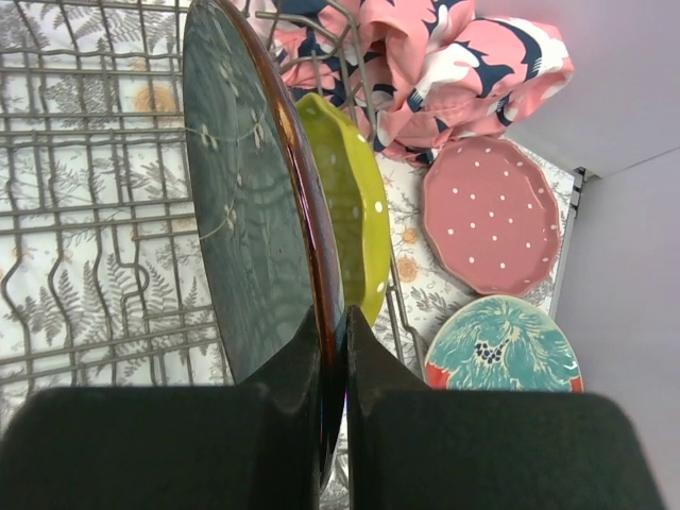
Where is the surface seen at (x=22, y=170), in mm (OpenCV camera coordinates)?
(-265, -74, 344)

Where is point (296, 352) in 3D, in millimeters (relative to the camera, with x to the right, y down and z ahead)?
(-10, 22, 97)

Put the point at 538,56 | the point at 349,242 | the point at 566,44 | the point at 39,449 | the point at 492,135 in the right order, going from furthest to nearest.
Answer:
the point at 492,135 → the point at 566,44 → the point at 538,56 → the point at 349,242 → the point at 39,449

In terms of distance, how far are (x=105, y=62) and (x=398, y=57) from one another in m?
0.266

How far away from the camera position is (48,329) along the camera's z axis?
1.093 ft

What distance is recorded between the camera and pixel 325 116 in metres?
0.269

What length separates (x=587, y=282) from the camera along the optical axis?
1.789 feet

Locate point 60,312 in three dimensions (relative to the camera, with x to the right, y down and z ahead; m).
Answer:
(-0.230, 0.044, 0.338)

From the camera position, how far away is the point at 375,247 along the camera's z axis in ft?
0.795

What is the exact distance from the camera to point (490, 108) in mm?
434

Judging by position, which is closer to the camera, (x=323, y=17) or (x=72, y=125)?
(x=72, y=125)

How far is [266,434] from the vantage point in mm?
41

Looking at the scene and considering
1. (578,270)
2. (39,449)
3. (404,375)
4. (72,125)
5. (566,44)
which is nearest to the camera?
(39,449)

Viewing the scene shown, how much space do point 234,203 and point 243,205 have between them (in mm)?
15

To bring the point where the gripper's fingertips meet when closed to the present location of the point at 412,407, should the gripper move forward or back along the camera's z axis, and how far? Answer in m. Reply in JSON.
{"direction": "back", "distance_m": 0.116}

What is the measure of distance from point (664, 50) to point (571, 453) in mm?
528

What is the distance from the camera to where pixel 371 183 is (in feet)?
0.799

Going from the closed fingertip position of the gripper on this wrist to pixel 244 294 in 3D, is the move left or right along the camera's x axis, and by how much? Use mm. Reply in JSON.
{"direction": "left", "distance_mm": 48}

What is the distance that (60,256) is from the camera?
0.342 meters

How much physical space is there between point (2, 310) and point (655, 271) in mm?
642

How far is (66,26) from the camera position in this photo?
1.218 ft

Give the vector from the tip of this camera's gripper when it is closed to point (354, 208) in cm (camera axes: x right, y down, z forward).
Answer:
(0.9, -4.8, 9.2)

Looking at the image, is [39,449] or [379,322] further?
[379,322]

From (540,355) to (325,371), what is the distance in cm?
45.7

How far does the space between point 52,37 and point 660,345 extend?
2.176 feet

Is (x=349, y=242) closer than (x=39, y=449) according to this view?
No

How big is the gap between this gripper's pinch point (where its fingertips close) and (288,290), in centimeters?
2.6
